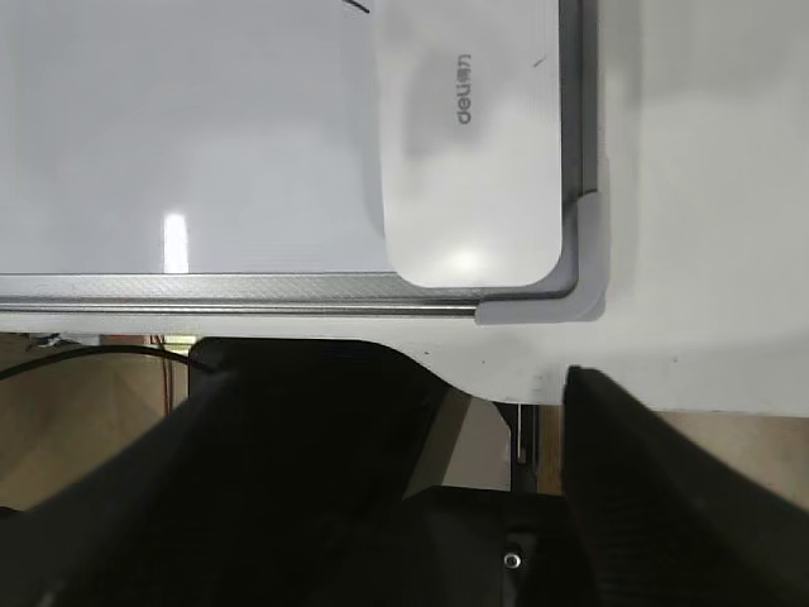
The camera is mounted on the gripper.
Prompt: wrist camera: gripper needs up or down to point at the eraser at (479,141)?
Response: Up.

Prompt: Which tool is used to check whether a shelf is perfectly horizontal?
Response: A spirit level

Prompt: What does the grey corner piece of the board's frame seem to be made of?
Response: Plastic

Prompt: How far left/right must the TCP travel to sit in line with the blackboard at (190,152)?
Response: Left: 0.087 m.

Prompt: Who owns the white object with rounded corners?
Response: The photo doesn't show who owns it.

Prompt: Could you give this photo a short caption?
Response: White deli-branded object on a framed board

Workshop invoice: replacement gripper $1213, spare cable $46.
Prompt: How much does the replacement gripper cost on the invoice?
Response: $1213

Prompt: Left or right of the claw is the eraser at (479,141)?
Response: Right.

